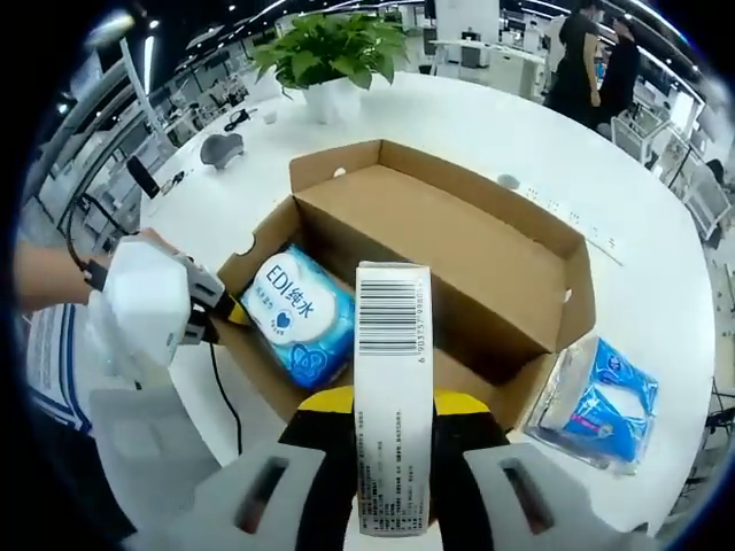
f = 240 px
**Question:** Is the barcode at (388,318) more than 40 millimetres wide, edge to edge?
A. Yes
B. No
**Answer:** B

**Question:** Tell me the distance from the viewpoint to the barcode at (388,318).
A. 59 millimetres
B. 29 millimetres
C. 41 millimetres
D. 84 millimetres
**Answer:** D

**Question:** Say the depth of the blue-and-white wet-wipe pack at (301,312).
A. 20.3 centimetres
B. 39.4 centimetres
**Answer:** A

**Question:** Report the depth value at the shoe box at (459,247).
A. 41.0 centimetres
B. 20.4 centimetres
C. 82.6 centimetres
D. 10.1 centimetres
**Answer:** B

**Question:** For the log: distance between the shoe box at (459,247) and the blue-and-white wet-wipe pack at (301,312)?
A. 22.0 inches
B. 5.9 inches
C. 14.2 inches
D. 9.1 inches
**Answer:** B

